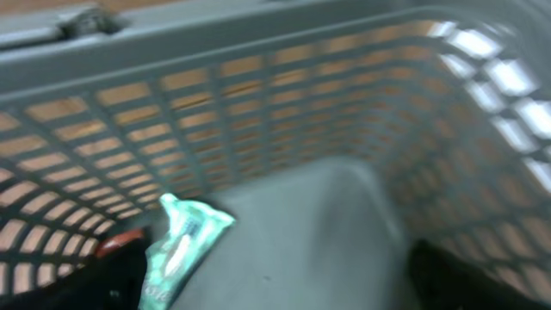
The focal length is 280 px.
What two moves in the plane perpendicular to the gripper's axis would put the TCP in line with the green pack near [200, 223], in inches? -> It's 3.3 inches left and 5.0 inches down.
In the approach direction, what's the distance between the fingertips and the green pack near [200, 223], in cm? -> 16.9 centimetres more.
